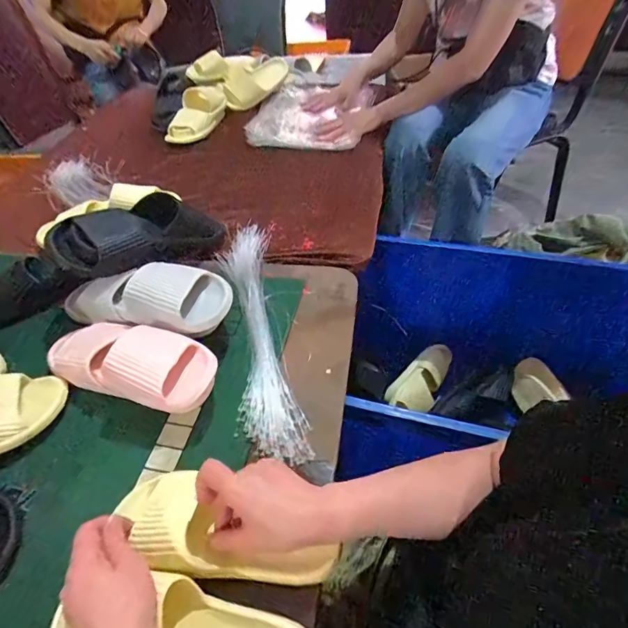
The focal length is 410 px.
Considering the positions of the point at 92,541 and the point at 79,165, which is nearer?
the point at 92,541

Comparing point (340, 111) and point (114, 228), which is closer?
point (114, 228)

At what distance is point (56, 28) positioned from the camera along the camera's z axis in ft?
4.985

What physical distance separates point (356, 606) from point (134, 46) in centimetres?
184.0

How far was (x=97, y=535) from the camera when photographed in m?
0.369

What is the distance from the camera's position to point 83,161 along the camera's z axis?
108.6cm

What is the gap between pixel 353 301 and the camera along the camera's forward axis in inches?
26.33

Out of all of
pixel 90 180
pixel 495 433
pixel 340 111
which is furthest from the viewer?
pixel 340 111

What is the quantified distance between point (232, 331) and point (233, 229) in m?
0.282

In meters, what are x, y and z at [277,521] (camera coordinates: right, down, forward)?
(-0.033, 0.187, 0.369)

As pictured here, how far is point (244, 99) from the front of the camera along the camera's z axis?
1237 mm

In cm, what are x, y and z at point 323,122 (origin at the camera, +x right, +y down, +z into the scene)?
(2.5, -51.2, 109.7)

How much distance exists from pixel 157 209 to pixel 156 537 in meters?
0.512

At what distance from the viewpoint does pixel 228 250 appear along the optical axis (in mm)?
755

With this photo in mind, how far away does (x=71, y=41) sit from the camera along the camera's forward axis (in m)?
1.519

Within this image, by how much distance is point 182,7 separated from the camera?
1.609 metres

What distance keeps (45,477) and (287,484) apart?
0.331 m

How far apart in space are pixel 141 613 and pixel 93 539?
0.252ft

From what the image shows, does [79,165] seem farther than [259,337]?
Yes

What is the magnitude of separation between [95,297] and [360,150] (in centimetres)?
69.9

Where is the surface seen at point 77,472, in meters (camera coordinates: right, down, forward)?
(-0.298, 0.199, 0.515)

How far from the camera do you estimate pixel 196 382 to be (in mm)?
512

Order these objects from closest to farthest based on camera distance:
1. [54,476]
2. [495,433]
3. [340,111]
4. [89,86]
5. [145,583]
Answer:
[145,583] < [54,476] < [495,433] < [340,111] < [89,86]
